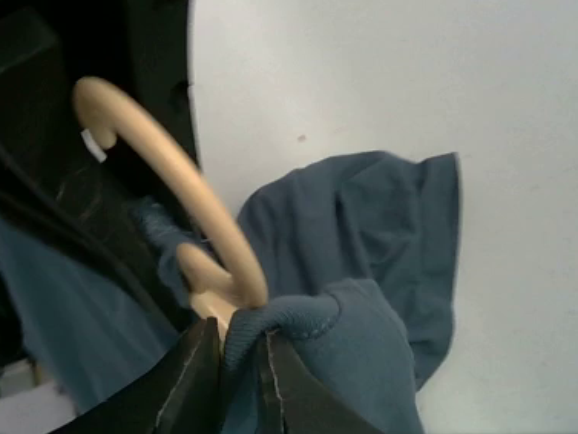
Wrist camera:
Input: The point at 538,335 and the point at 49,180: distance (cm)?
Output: 42.7 cm
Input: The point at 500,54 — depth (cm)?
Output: 63.7 cm
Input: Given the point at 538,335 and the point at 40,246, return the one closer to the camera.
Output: The point at 40,246
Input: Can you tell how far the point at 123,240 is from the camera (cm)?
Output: 17.7 cm
